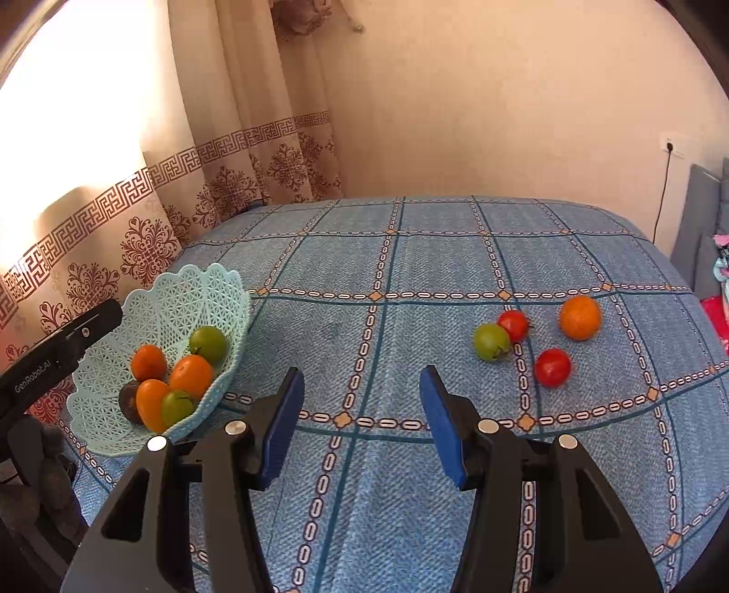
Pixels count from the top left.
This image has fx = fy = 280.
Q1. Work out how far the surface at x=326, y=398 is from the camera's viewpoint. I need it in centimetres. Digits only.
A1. 19.4

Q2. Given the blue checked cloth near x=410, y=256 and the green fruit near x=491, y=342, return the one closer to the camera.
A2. green fruit

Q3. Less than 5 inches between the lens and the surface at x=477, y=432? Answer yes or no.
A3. yes

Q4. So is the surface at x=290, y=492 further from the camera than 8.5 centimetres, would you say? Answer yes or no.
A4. yes

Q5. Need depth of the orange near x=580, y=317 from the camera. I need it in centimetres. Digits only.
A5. 17.4

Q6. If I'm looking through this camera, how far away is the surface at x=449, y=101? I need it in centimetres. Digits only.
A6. 78.0

